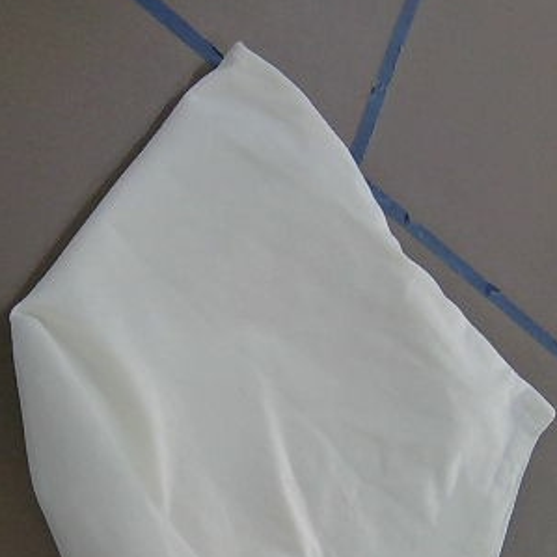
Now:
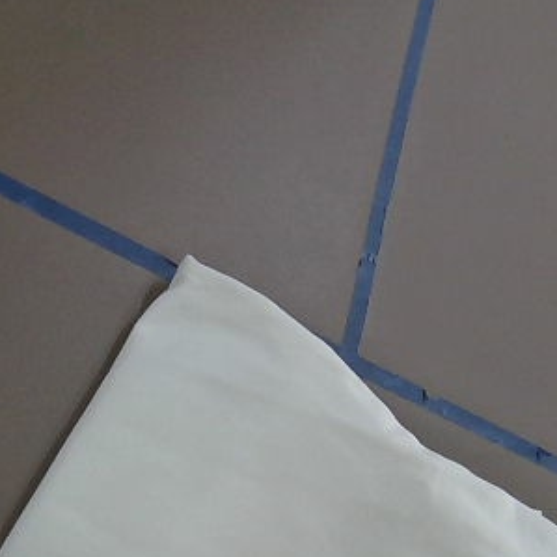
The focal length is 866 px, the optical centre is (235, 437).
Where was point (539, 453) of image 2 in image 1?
[489, 288]
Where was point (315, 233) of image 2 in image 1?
[344, 52]
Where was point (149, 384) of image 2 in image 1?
[194, 146]
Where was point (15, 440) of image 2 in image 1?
[80, 167]
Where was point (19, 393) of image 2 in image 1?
[87, 127]
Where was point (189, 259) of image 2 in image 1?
[239, 46]
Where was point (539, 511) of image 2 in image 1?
[482, 333]
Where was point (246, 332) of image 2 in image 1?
[277, 122]
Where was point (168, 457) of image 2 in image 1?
[200, 212]
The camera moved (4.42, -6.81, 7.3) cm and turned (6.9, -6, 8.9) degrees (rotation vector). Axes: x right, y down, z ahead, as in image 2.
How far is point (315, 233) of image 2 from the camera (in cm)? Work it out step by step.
Same point in image 1: (344, 52)
Lens distortion: small
Corrected for the turn = (344, 52) rotated by (-6.9, 6, -8.9) degrees = (379, 148)
Parallax in y = 148 - 233 = -85 px
Pixels from centre = 148 - 437 = -289 px
Depth = (focal length * move down - pixels from centre * move ahead) / parallax = (866 * (-6.81) - (-289) * 7.3) / (-85) = (-5897.46 - (-2109.7)) / (-85) = -3787.76 / (-85) = 44.6 cm
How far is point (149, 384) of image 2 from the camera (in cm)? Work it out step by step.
Same point in image 1: (194, 146)
Lens distortion: small
Corrected for the turn = (194, 146) rotated by (-6.9, 6, -8.9) degrees = (249, 261)
Parallax in y = 261 - 384 = -123 px
Pixels from centre = 261 - 437 = -176 px
Depth = (focal length * move down - pixels from centre * move ahead) / parallax = (866 * (-6.81) - (-176) * 7.3) / (-123) = (-5897.46 - (-1284.8)) / (-123) = -4612.66 / (-123) = 37.5 cm
